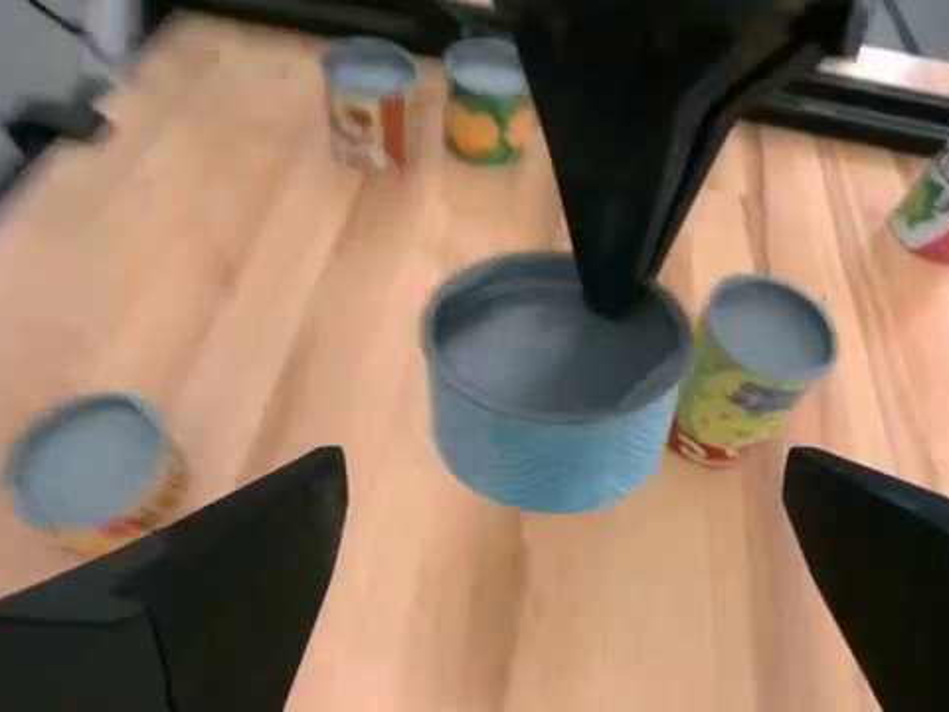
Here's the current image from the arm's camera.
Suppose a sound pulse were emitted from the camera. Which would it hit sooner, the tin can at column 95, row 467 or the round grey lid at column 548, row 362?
the round grey lid
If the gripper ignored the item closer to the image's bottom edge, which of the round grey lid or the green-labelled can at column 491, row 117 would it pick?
the green-labelled can
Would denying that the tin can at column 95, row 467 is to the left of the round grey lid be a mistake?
yes
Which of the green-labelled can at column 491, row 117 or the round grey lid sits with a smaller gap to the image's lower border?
the round grey lid
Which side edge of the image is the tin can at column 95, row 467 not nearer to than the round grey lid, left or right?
right
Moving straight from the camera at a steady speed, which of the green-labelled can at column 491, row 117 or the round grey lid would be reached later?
the green-labelled can
